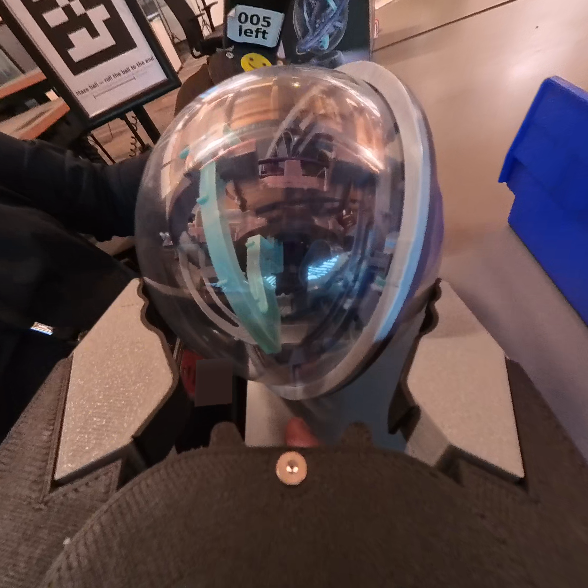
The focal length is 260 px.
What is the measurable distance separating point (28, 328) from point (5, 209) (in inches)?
5.45

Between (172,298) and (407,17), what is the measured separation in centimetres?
86.9

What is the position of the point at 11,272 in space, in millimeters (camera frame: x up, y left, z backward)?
(21, 276, -248)

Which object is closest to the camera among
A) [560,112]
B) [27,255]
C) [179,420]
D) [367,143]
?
[179,420]

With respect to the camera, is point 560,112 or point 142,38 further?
point 142,38

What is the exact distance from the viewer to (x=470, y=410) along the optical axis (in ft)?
0.21

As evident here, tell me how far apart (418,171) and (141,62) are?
0.80 m

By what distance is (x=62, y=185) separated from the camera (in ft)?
1.10

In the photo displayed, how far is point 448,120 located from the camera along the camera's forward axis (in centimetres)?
32.3

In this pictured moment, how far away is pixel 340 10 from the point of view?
1.442ft

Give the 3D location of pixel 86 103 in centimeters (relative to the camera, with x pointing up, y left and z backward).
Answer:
(43.3, 46.9, -57.3)

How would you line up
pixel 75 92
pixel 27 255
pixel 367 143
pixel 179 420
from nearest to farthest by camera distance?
pixel 179 420, pixel 367 143, pixel 27 255, pixel 75 92

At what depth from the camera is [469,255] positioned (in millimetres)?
209

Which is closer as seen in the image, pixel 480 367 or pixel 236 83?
pixel 480 367

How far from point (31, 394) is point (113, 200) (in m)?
0.28

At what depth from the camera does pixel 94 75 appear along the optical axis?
0.56 m

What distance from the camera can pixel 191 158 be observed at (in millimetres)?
101

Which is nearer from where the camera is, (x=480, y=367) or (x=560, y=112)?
(x=480, y=367)

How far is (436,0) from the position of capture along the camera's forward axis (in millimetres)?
613

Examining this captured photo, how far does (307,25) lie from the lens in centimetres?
46.2

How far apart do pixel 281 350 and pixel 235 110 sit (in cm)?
9.8

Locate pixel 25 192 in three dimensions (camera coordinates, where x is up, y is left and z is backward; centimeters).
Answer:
(12.4, 32.8, -31.0)

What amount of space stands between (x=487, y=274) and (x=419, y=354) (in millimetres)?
160
